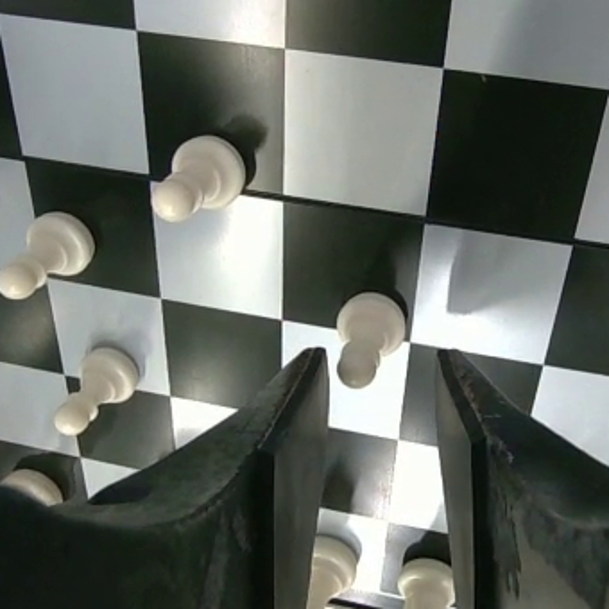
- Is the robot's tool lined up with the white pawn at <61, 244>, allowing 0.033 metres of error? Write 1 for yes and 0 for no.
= 0
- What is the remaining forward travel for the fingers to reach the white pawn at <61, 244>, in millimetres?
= 30
